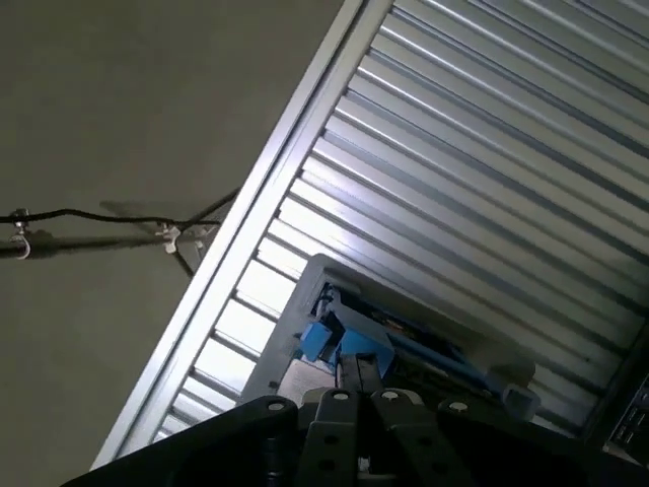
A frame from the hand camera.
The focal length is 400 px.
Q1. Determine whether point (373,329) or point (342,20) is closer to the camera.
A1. Point (373,329).

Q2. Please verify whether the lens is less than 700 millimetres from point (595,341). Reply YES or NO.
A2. YES.

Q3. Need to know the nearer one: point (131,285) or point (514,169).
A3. Point (514,169).

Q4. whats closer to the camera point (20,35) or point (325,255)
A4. Point (325,255).

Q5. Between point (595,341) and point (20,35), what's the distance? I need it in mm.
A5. 1535 millimetres.

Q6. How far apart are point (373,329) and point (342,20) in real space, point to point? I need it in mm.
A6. 270 millimetres.

